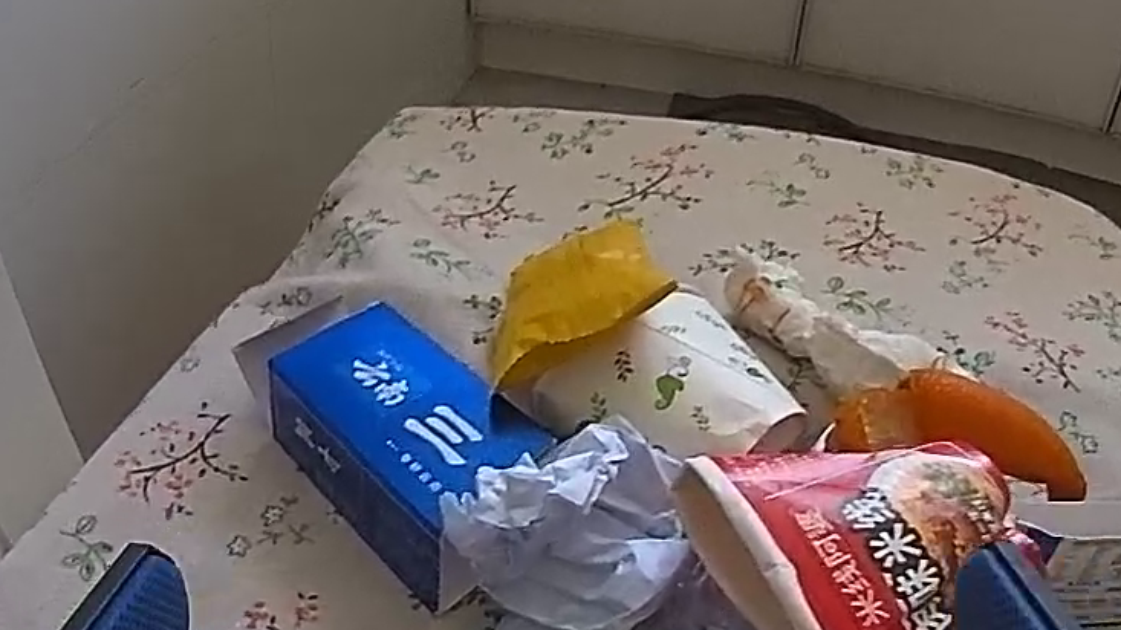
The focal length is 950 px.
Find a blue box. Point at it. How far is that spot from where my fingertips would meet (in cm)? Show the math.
Where the fingertips would meet: pixel (573, 542), depth ≈ 13.1 cm
Blue box: pixel (392, 430), depth ≈ 32.1 cm
Forward = object depth − fingertip depth = 32.1 − 13.1 = 19.0 cm
Right of the fingertips ≈ -6.3 cm
Down from the fingertips ≈ 1.2 cm
Total distance = √(forward² + right² + down²) = √(19.0² + (-6.3)² + 1.2²) = 20.1 cm
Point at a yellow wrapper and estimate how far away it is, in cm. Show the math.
Pixel: (571, 292)
Edge pixels: (494, 338), (645, 248)
Size in the image = √((645 − 494)² + (338 − 248)²) = 176 px
Real size ≈ 6.7 cm
Distance = focal length × real size ÷ size in the image = 950 × 6.7 ÷ 176 = 36.2 cm
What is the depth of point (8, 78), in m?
0.41
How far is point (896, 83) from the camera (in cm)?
104.8
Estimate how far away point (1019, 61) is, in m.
0.99
